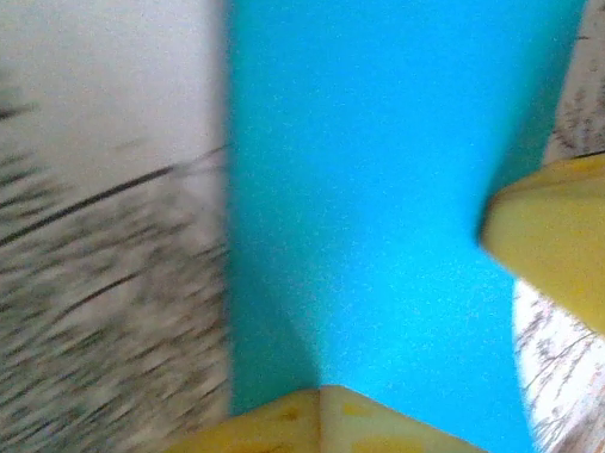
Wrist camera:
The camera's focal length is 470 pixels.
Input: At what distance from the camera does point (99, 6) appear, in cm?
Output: 4.9
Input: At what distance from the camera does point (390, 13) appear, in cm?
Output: 7.4
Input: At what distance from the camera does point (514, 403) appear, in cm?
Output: 17.6
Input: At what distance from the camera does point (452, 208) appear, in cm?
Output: 10.4
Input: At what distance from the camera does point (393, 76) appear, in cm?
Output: 7.9
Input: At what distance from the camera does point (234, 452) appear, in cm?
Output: 7.0
